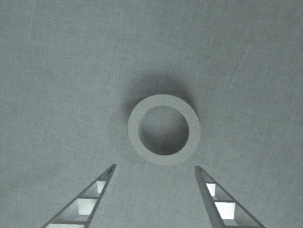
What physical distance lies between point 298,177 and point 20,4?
1.665 ft

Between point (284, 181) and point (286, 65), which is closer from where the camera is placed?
point (286, 65)

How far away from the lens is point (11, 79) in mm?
347

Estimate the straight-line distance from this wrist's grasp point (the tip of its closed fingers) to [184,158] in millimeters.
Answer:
117

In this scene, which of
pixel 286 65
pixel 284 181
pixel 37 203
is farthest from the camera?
pixel 37 203

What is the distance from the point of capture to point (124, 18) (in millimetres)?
280

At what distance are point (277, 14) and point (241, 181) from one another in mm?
235

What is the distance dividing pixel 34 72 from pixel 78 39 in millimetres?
107

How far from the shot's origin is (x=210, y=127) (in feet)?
0.930

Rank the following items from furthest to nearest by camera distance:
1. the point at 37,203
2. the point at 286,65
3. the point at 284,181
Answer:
the point at 37,203
the point at 284,181
the point at 286,65

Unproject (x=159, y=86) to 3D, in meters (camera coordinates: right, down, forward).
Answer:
(0.012, -0.042, 0.289)

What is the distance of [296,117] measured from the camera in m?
0.255

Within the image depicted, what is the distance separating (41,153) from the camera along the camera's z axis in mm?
366

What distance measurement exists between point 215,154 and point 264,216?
0.124 meters

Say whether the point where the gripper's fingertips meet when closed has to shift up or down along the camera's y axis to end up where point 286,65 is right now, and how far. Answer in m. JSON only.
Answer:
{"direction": "up", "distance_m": 0.112}

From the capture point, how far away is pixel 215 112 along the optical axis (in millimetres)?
278

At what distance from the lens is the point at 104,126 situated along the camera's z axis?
0.323 meters

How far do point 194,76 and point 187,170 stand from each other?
0.148 meters

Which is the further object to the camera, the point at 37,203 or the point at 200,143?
the point at 37,203

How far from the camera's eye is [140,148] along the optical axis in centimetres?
29.0

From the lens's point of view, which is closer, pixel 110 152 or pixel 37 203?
pixel 110 152

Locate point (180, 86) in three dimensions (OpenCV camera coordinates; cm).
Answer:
(4.3, -4.1, 28.1)

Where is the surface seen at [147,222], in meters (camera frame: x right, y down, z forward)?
(-0.006, 0.197, 0.343)

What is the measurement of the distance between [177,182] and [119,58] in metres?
0.220

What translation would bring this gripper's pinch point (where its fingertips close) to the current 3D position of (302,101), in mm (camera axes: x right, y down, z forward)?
(195, -65, 81)

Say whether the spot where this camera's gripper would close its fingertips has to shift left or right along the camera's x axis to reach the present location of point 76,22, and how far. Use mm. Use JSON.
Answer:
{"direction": "left", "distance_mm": 122}

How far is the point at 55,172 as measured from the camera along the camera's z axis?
1.207ft
